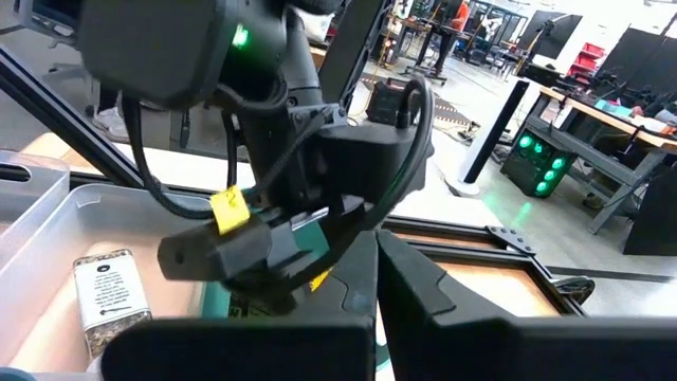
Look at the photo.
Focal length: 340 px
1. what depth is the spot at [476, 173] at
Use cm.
278.4 cm.
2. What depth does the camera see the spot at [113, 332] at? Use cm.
23.8 cm.
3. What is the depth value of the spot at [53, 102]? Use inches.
12.0 in.
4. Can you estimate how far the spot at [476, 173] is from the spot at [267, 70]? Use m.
2.868 m.
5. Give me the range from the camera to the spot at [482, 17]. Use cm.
458.7 cm.
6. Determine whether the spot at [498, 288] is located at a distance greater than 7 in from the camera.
Yes.
